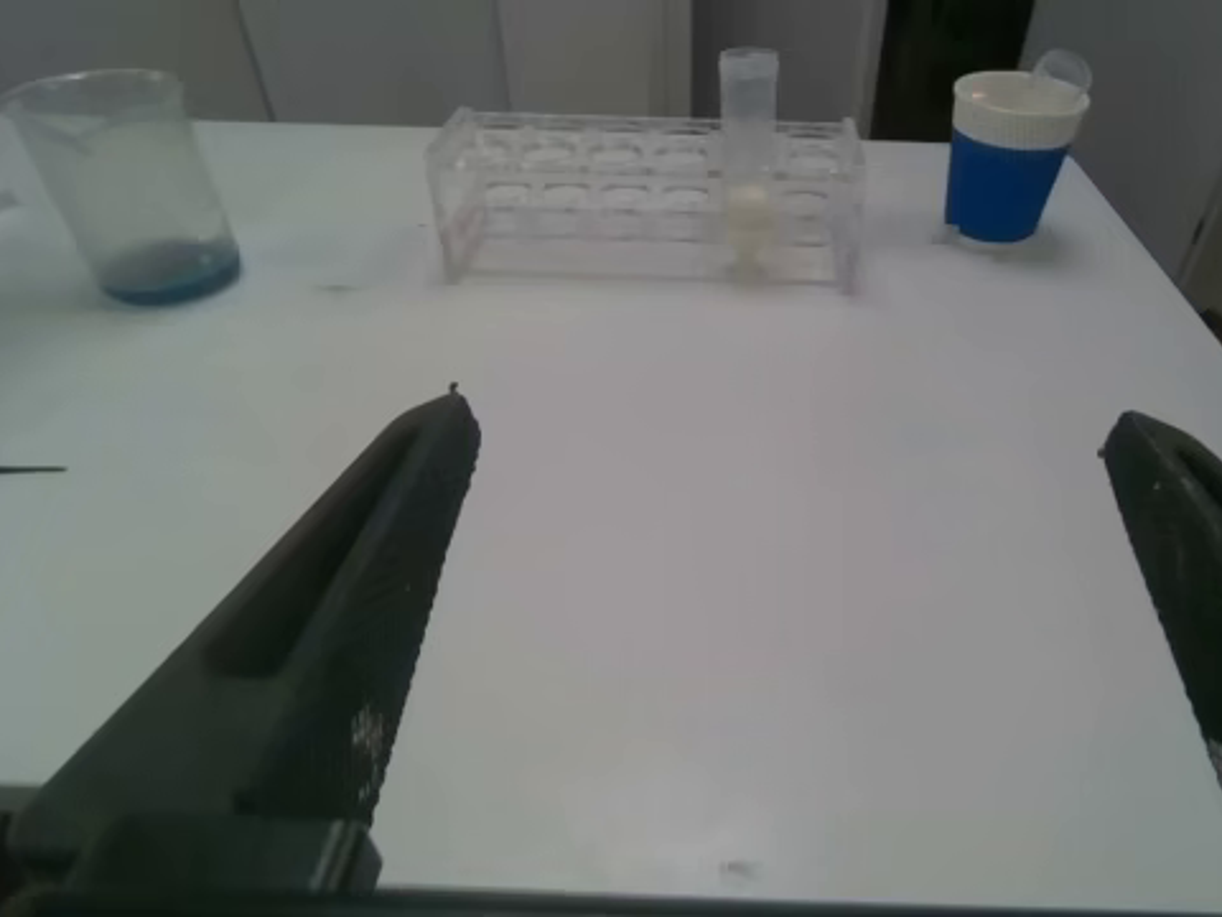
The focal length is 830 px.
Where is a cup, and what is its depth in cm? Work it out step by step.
Pixel: (103, 123)
Edge pixels: (83, 74), (162, 303)
Apparent size = sqrt((162 - 83)^2 + (303 - 74)^2) = 242 px
Actual size: about 12.1 cm
Depth = focal length * actual size / apparent size = 830 * 12.1 / 242 = 41.5 cm
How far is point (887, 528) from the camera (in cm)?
33.8
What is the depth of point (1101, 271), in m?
0.508
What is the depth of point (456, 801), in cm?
25.0
